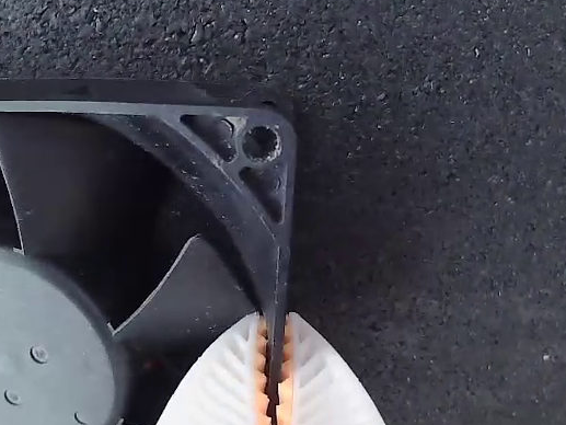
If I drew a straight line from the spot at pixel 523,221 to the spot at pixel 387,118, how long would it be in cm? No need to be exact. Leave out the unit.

4

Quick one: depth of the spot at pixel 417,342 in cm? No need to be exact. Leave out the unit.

12

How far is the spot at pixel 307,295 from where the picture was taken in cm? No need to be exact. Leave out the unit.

12

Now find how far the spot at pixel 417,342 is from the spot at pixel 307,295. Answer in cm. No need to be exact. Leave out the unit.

3

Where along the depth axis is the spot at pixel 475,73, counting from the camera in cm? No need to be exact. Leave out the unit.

11

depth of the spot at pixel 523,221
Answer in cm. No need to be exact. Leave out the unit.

11

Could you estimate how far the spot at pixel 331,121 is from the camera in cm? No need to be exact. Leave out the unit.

11

